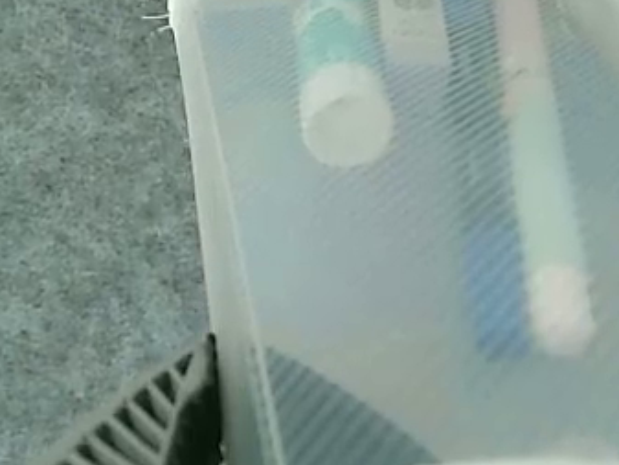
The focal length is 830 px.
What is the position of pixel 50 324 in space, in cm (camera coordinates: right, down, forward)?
(-7.4, 2.6, 23.8)

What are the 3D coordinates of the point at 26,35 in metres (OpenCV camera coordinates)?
(-0.083, -0.058, 0.248)

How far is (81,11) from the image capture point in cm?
25.0

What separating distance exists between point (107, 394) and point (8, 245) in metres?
0.051

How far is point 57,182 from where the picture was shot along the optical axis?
24.2cm

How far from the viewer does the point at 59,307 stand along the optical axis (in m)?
0.238

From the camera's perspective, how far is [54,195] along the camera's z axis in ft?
0.793

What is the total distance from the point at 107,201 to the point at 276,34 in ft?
0.246

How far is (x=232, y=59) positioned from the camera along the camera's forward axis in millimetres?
199

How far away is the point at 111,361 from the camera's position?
0.237 metres

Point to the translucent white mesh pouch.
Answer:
[331, 287]

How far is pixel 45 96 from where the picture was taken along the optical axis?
246 mm

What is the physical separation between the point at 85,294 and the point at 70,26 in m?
0.079

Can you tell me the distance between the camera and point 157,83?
24.8cm
